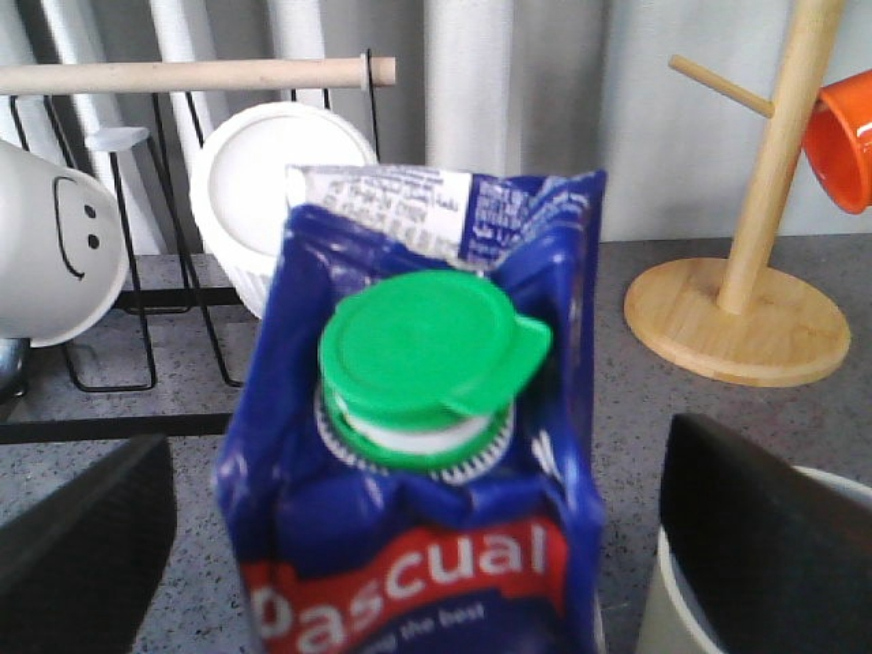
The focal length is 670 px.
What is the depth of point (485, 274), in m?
0.11
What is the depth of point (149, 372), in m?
0.40
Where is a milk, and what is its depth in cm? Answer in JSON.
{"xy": [409, 545], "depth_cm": 8.3}
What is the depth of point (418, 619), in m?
0.08
